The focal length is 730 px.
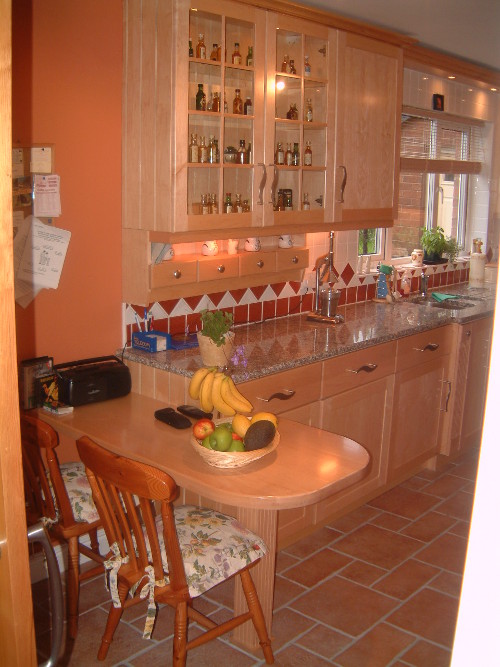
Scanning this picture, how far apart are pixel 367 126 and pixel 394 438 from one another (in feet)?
5.64

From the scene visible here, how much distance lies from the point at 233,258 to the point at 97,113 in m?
0.91

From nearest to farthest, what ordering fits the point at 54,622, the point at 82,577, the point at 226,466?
the point at 54,622
the point at 226,466
the point at 82,577

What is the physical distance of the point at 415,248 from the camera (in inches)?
215

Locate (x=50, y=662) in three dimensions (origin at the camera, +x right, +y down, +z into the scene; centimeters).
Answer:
(-41, 67, 150)

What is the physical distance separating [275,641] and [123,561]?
786 mm

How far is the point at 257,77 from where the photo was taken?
10.8ft

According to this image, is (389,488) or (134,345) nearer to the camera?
(134,345)

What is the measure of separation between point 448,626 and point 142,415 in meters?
1.47

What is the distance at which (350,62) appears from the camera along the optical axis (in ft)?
12.5

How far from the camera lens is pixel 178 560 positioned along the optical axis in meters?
2.20

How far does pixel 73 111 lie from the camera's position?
2.99 meters

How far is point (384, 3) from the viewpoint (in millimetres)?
3621

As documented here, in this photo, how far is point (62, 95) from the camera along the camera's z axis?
2.94 m

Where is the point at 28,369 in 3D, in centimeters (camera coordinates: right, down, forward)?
(-88, 14, 292)

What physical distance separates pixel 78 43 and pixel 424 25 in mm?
2065

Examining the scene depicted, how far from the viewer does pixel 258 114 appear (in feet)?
10.9

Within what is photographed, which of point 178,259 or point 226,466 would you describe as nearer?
point 226,466

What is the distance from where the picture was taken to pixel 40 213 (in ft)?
9.68

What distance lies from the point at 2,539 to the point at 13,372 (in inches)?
12.6

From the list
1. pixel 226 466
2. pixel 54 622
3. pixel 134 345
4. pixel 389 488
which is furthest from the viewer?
pixel 389 488

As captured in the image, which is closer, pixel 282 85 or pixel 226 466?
pixel 226 466

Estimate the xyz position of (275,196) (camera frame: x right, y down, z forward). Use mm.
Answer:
(122, -655, 3496)
